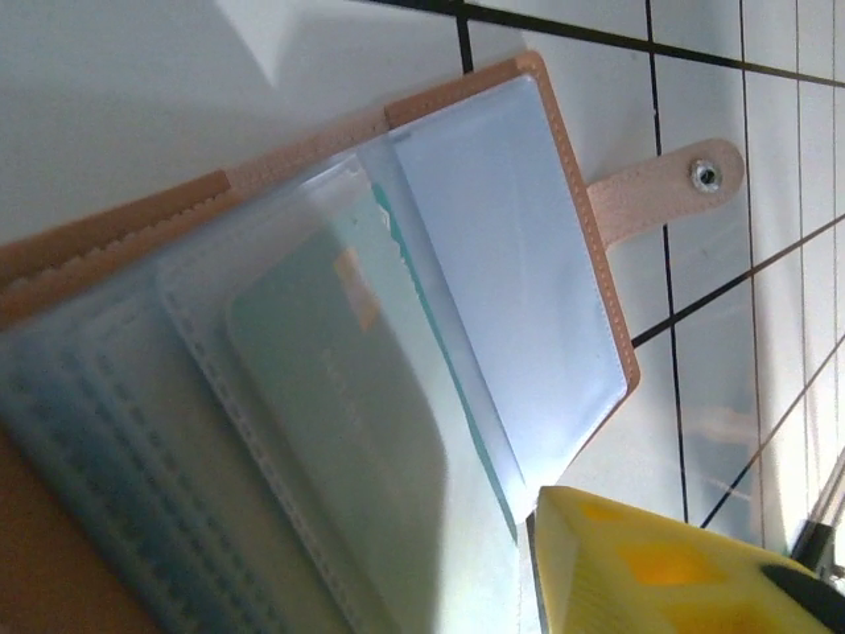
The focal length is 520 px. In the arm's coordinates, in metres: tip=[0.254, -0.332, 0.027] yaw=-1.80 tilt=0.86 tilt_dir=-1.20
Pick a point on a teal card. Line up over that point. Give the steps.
Teal card: at (342, 396)
Spot straight below the gripper: (392, 496)
Error right in the picture ~ -0.011 m
Error up in the picture ~ 0.021 m
Picture right, in the arm's axes = (cos(yaw), sin(yaw)) = (cos(-1.80), sin(-1.80)) = (-0.227, -0.974)
Picture up, in the arm's axes = (-sin(yaw), cos(yaw)) = (0.974, -0.227)
Move = error right * picture right + error up * picture up = -0.011 * (-0.227, -0.974) + 0.021 * (0.974, -0.227) = (0.023, 0.006) m
Goal = tip + move = (0.254, -0.332) + (0.023, 0.006) = (0.277, -0.326) m
Distance to move = sqrt(0.023**2 + 0.006**2) = 0.024 m
Lined up to begin with (within 0.02 m)? 0.024 >= 0.02, so no
